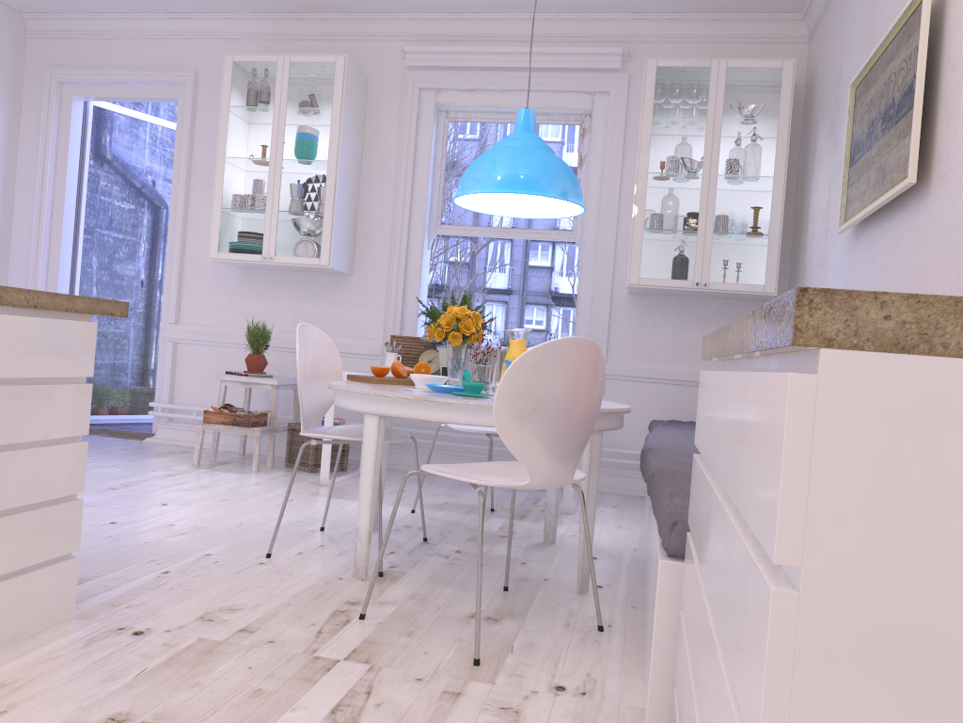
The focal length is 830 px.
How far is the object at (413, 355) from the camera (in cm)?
510.5
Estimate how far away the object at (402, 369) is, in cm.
344.8
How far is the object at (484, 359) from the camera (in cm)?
317.2
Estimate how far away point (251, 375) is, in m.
5.146
